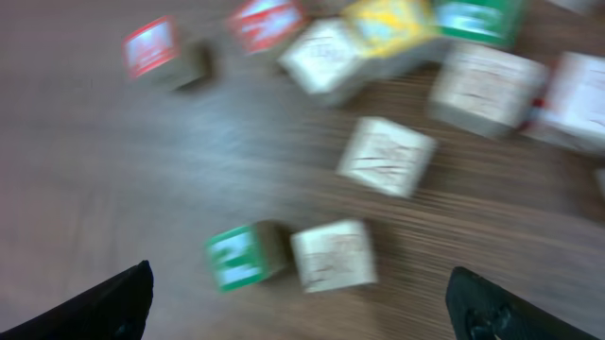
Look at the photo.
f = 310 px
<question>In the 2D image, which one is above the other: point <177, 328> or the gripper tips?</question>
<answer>In the 2D image, the gripper tips are above point <177, 328>.</answer>
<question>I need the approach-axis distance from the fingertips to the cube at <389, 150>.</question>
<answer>0.063 m.</answer>
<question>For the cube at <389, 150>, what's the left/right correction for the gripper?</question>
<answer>Looks like 0.042 m to the right.</answer>
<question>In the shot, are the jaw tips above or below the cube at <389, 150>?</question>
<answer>The jaw tips appear below the cube at <389, 150> in the shot.</answer>
